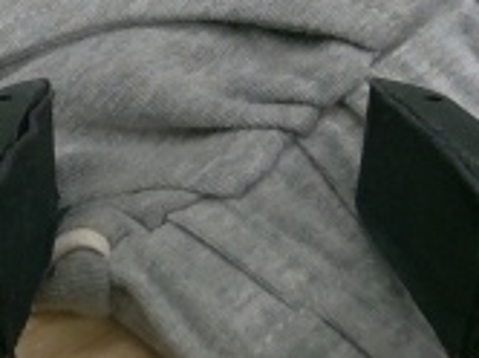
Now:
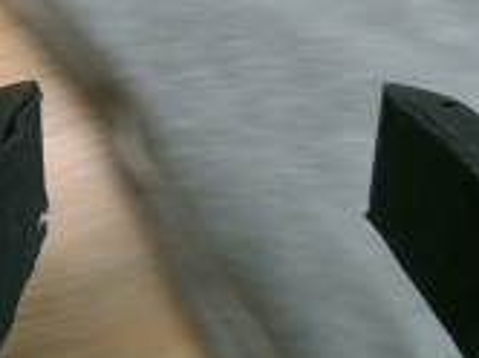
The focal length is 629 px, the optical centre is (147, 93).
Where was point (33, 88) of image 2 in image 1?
on the gripper
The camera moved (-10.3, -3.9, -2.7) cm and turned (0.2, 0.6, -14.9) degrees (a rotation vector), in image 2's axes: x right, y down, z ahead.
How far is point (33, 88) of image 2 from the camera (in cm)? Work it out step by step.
Match in image 1: it moves with the camera, so can't triangulate
Depth ≈ 9.6 cm
